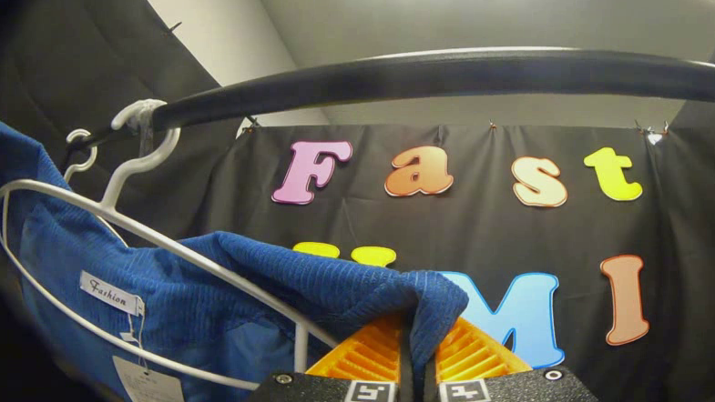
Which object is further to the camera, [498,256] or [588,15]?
[588,15]

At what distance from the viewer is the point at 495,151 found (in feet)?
3.08

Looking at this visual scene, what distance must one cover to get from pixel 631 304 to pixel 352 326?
783 millimetres

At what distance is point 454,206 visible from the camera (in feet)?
2.79

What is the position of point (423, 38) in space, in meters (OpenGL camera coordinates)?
(0.419, 1.287, -1.724)

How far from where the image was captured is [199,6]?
3.636 feet

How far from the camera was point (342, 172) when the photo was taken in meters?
1.08

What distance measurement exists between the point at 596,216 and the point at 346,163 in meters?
0.89

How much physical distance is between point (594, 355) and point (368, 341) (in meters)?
0.72

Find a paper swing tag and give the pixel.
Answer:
(156,396)

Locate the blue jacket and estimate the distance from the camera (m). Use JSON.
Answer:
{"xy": [342, 289], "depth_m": 0.132}

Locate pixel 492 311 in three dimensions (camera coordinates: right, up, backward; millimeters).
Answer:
(298, -306, -594)

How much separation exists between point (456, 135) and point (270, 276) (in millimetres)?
1046

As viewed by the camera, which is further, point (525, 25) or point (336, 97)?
point (525, 25)

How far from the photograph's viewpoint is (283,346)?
16.8 centimetres

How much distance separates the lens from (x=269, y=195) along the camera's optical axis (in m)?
1.10

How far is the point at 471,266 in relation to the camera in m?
0.70

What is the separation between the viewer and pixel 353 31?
1787 millimetres

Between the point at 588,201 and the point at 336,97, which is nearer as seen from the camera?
the point at 336,97
